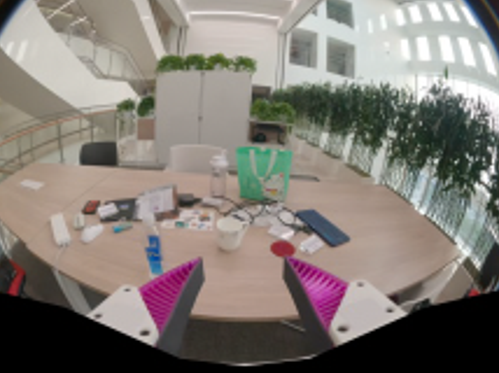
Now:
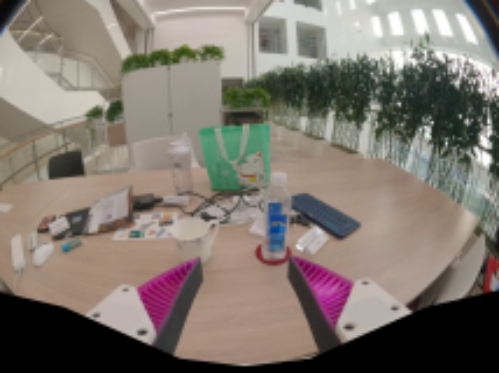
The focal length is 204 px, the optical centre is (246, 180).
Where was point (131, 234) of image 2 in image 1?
[177, 224]
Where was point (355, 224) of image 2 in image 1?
[346, 238]
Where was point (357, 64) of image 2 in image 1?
[380, 91]
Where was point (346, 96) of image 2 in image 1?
[365, 121]
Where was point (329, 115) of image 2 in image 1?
[349, 136]
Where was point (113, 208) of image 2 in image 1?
[159, 202]
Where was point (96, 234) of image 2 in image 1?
[145, 221]
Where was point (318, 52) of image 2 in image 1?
[346, 69]
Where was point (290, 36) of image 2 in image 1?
[320, 50]
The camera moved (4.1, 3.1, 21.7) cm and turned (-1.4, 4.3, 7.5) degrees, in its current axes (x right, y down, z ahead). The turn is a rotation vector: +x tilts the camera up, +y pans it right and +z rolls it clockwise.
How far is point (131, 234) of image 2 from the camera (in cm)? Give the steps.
Same point in image 1: (177, 224)
Lens distortion: too large to triangulate
Depth by eye ≈ 53.8 cm
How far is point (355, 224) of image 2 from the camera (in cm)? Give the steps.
Same point in image 1: (346, 238)
Lens distortion: too large to triangulate
Depth by eye ≈ 56.1 cm
